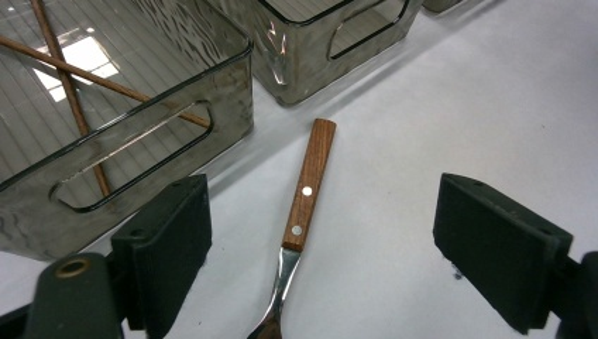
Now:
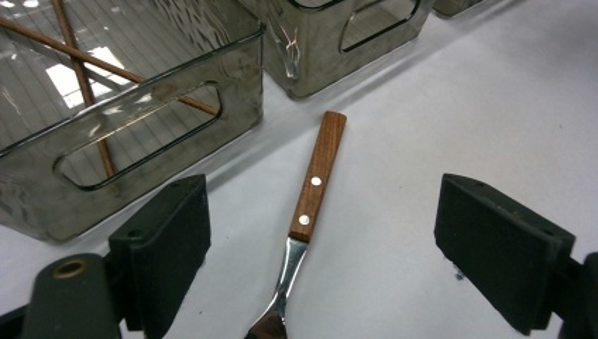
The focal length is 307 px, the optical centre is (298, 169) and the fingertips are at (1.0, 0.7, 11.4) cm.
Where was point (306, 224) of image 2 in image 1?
[299, 234]
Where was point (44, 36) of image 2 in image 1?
[28, 47]
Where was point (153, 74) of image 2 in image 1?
[143, 87]
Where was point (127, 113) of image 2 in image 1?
[122, 137]
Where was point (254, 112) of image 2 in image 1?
[245, 122]
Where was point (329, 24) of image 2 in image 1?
[317, 35]
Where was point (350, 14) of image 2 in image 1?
[338, 24]
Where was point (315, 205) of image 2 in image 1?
[307, 215]
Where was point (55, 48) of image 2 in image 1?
[40, 59]
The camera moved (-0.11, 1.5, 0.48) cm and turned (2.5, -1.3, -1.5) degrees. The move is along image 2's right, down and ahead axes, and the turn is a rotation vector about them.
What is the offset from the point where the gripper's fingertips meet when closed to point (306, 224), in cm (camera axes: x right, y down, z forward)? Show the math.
Match in image 1: (299, 234)
Lens distortion: small
With the camera's turn undone = (299, 234) rotated by (-2.5, 1.3, 1.5) degrees = (304, 248)
Shift in y = 248 - 224 = 24 px
Pixels from centre = 248 - 169 = 79 px
Depth = (focal length * move down - pixels from centre * move ahead) / shift = (307 * 1.5 - 79 * 0.48) / 24 = (460.5 - 37.92) / 24 = 422.58 / 24 = 17.6 cm
Right of the camera = (x - centre x) * depth / focal length = (306 - 298) * 17.6 / 307 = 0.5 cm
Down from the camera = (y - centre y) * depth / focal length = (224 - 169) * 17.6 / 307 = 3.2 cm
From the fingertips = (right, down, depth) - fingertips = (0.5, 3.2, 17.6) - (1.0, 0.7, 11.4) = (-0.5, 2.5, 6.2) cm
Is that point where the fingertips would close? no
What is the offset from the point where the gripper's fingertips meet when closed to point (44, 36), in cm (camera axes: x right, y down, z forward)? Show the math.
Match in image 1: (28, 47)
Lens distortion: small
With the camera's turn undone = (28, 47) rotated by (-2.5, 1.3, 1.5) degrees = (47, 58)
Shift in y = 58 - 36 = 22 px
Pixels from centre = 58 - 169 = -111 px
Depth = (focal length * move down - pixels from centre * move ahead) / shift = (307 * 1.5 - (-111) * 0.48) / 22 = (460.5 - (-53.28)) / 22 = 513.78 / 22 = 23.4 cm
Right of the camera: about -19.6 cm
Down from the camera: about -10.2 cm
From the fingertips = (right, down, depth) - fingertips = (-19.6, -10.2, 23.4) - (1.0, 0.7, 11.4) = (-20.6, -10.9, 12.0) cm
Is that point where the fingertips would close? no
